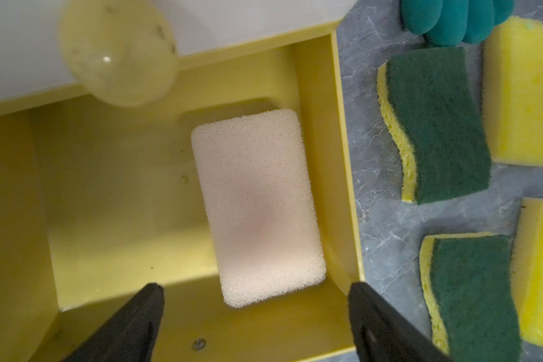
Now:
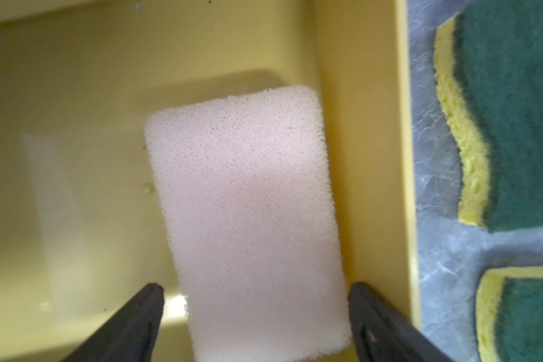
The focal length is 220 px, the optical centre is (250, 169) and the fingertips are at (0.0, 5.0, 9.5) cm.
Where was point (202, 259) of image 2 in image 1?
[229, 220]
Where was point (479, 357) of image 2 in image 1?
[425, 303]
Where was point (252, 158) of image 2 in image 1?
[257, 154]
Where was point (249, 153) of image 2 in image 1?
[256, 151]
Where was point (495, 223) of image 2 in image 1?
[421, 198]
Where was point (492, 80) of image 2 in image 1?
[409, 103]
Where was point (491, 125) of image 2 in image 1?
[411, 132]
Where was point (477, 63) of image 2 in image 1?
[399, 93]
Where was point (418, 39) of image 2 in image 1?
[366, 75]
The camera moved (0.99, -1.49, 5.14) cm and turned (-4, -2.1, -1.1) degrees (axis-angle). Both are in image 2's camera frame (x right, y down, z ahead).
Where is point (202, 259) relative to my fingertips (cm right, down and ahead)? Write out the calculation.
In image 1: (229, 220)
Lens distortion: small
With the camera's turn undone = (229, 220) rotated by (4, 2.1, 1.1) degrees = (237, 204)
Parallax in y = 204 - 259 = -55 px
Pixels from centre = 204 - 169 = 35 px
Depth = (focal length · move down - pixels from centre · move ahead) / parallax = (220 · (-1.49) - 35 · 5.14) / (-55) = (-327.8 - 179.9) / (-55) = -507.7 / (-55) = 9.2 cm
Right of the camera ≈ -2.0 cm
Down from the camera ≈ 3.5 cm
Offset = (right, down, depth) - fingertips = (-2.0, 3.5, 9.2) - (0.0, 5.0, 9.5) = (-2.0, -1.5, -0.3) cm
If I closed now, would that point be between the fingertips? maybe
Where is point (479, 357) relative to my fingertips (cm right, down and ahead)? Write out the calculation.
In image 1: (425, 303)
Lens distortion: small
With the camera's turn undone = (425, 303) rotated by (4, 2.1, 1.1) degrees = (429, 290)
Parallax in y = 290 - 357 = -67 px
Pixels from centre = 290 - 169 = 121 px
Depth = (focal length · move down - pixels from centre · move ahead) / parallax = (220 · (-1.49) - 121 · 5.14) / (-67) = (-327.8 - 621.94) / (-67) = -949.74 / (-67) = 14.2 cm
Right of the camera ≈ 14.8 cm
Down from the camera ≈ 11.4 cm
Offset = (right, down, depth) - fingertips = (14.8, 11.4, 14.2) - (0.0, 5.0, 9.5) = (14.8, 6.4, 4.7) cm
If I closed now, would that point be between the fingertips? no
